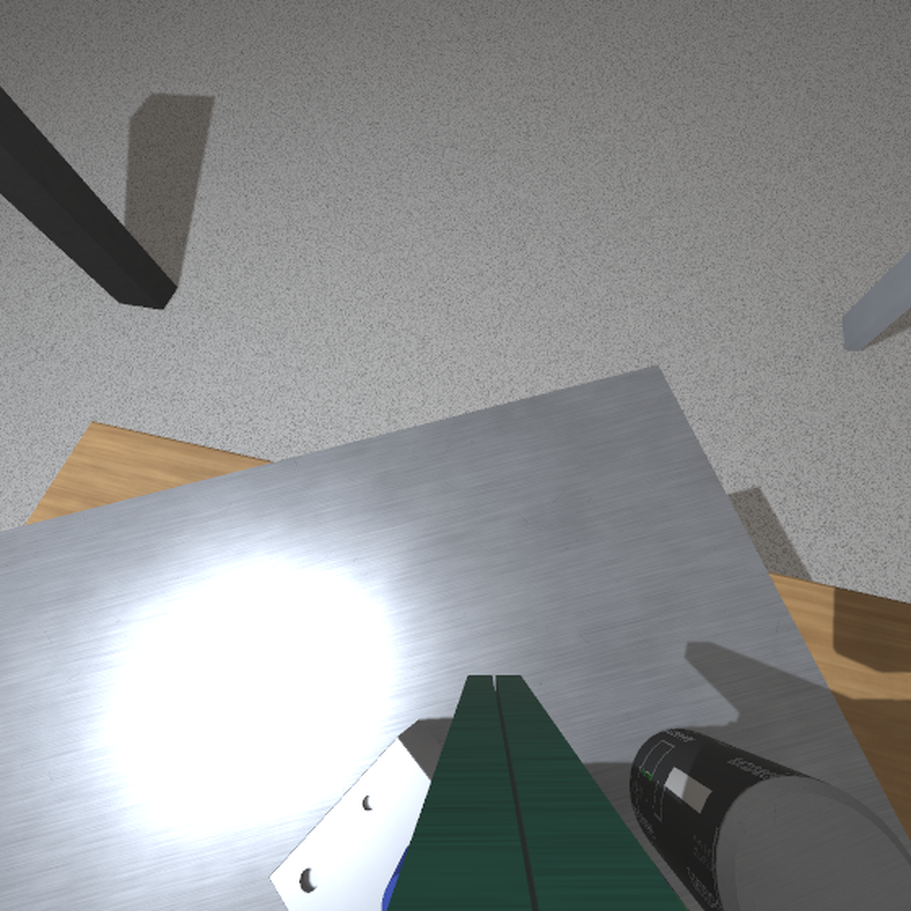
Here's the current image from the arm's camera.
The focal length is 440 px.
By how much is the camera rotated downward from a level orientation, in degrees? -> 65
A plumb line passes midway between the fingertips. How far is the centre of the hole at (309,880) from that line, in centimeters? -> 12.3
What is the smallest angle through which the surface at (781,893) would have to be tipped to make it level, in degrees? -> 0
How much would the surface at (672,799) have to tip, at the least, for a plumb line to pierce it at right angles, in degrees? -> 90
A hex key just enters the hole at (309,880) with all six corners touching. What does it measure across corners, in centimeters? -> 0.9
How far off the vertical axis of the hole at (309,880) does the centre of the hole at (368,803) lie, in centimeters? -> 3.8
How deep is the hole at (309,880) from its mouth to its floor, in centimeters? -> 0.5
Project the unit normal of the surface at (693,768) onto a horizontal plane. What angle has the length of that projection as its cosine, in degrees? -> 0
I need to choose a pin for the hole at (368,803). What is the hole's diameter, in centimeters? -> 0.6
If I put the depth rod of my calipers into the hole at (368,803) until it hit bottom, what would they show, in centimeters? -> 0.4
